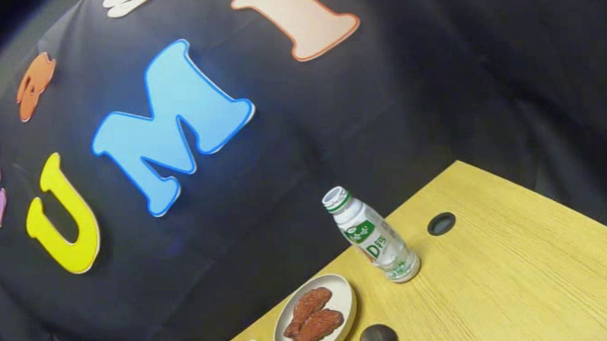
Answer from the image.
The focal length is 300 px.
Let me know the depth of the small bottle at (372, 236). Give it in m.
0.38 metres
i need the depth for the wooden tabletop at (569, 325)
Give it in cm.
16 centimetres
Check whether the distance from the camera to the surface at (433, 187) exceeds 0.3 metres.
Yes
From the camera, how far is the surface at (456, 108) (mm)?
610 millimetres
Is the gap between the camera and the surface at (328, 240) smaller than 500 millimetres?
No
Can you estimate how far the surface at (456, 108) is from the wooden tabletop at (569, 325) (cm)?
57 centimetres
